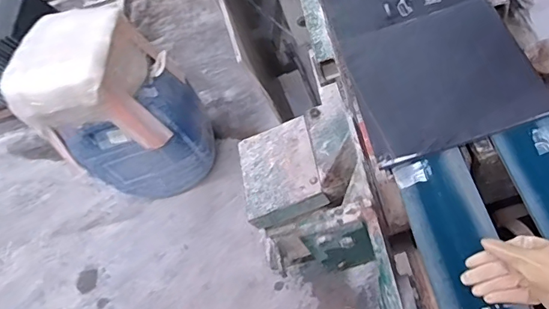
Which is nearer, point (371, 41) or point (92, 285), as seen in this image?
point (371, 41)

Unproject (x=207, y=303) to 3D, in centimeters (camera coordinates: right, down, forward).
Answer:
(-20.4, 48.1, 153.3)

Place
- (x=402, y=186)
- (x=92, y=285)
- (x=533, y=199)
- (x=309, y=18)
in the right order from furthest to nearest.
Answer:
(x=92, y=285), (x=309, y=18), (x=402, y=186), (x=533, y=199)

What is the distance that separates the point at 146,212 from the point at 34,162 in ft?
2.050

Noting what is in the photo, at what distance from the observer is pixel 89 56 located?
1.333 m

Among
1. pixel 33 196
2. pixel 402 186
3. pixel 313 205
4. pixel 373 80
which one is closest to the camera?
pixel 402 186

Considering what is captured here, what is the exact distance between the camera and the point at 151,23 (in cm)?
243.8

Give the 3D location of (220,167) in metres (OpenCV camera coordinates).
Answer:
(-0.198, 0.050, 1.840)

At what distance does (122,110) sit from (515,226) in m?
1.120

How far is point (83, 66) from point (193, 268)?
2.413 feet

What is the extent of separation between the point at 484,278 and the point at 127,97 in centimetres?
112.4

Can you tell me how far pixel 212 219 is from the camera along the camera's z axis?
1.710 meters

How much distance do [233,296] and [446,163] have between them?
103.0 cm

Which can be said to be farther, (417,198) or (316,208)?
(316,208)

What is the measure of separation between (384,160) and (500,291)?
10.61 inches

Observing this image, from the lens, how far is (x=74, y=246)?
180.1cm

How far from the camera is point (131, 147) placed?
1540 millimetres

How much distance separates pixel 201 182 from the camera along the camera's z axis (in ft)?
5.908

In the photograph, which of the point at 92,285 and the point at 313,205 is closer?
the point at 313,205

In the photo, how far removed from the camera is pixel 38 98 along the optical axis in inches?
51.55

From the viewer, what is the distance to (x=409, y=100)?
749 millimetres

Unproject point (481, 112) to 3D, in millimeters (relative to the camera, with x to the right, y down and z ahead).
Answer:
(344, -69, 699)

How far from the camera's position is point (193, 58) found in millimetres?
2190
